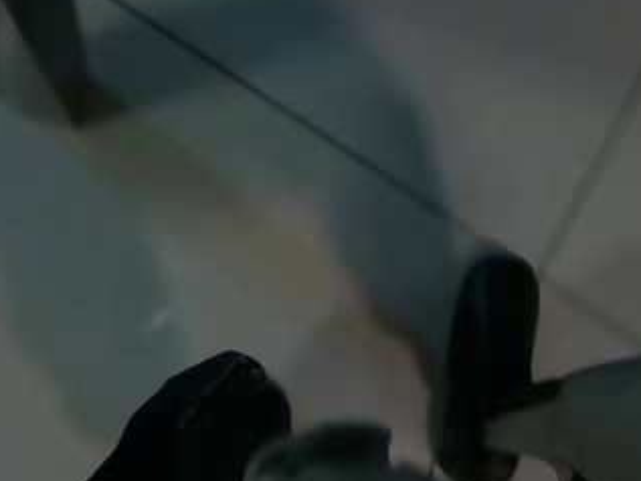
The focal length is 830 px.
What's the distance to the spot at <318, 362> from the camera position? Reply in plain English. The distance from the camera to the spot at <318, 362> is 64.2 cm.
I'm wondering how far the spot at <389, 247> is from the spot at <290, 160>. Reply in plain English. distance from the spot at <290, 160> to the spot at <389, 247> is roughly 10.3 cm
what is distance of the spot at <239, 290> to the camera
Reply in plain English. The camera is separated from the spot at <239, 290> by 63.0 cm.
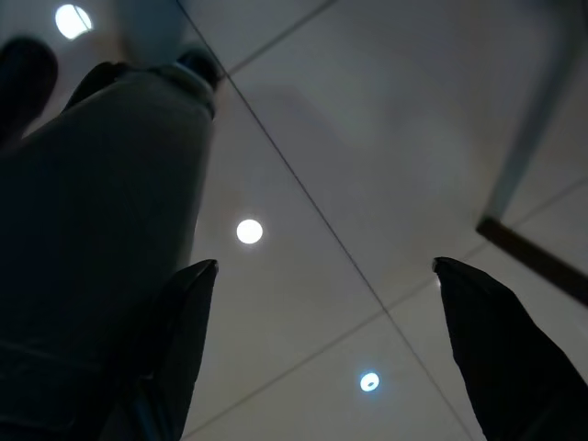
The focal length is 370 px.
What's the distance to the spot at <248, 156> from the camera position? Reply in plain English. The distance from the camera to the spot at <248, 156> is 60.3 cm.
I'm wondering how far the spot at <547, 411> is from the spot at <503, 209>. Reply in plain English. distance from the spot at <503, 209> to the spot at <547, 411> is roughly 73.4 cm
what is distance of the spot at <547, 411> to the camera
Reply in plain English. The camera is separated from the spot at <547, 411> by 6.9 cm.
